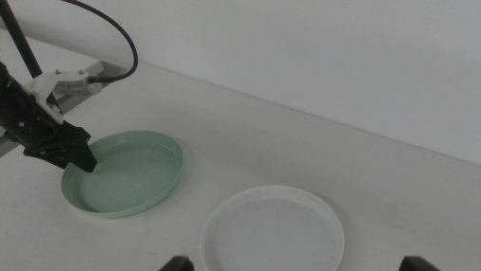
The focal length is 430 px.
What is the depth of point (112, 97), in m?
0.85
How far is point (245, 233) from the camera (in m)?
0.57
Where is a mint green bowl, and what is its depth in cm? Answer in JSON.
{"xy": [132, 180], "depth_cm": 66.4}
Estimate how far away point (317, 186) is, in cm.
62.9
